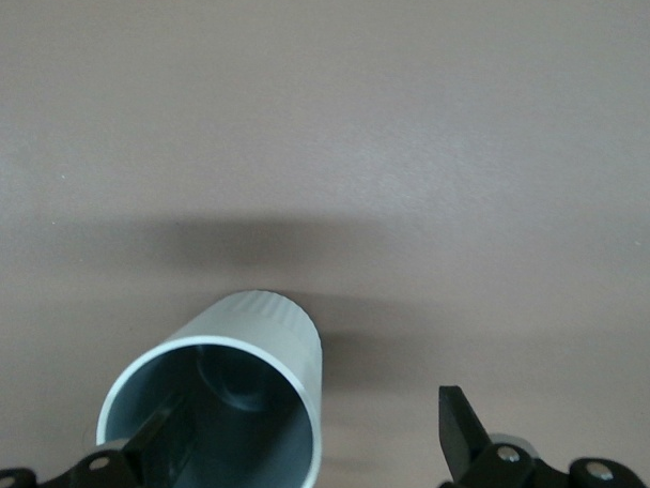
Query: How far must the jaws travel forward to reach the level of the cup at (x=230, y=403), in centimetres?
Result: 5.9 cm
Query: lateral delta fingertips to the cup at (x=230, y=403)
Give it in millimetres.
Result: Left by 51 mm
